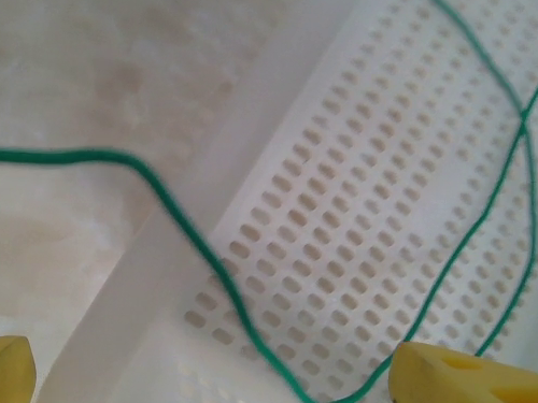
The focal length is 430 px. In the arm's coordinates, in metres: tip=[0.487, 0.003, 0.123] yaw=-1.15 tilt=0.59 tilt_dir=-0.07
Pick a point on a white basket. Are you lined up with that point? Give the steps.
White basket: pixel (351, 160)
Spot straight below the gripper: (144, 294)
Error right in the picture ≈ 0.102 m
Error up in the picture ≈ 0.065 m
Picture right, in the arm's axes = (cos(yaw), sin(yaw)) = (cos(-1.15), sin(-1.15)) = (0.408, -0.913)
Picture up, in the arm's axes = (-sin(yaw), cos(yaw)) = (0.913, 0.408)
Move = error right * picture right + error up * picture up = 0.102 * (0.408, -0.913) + 0.065 * (0.913, 0.408) = (0.101, -0.067) m
Target = tip + move = (0.487, 0.003) + (0.101, -0.067) = (0.588, -0.064) m
Distance to move = sqrt(0.101^2 + (-0.067)^2) = 0.121 m
Lined up (within 0.02 m)? 0.121 >= 0.02, so no
